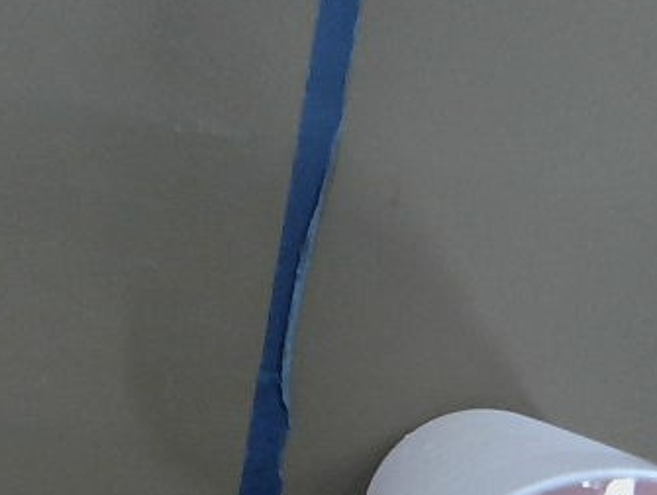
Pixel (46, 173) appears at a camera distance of 0.211 m.
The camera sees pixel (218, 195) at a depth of 0.215 m.
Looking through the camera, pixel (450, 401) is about 0.222 m away.
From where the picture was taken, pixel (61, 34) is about 0.210 m away.
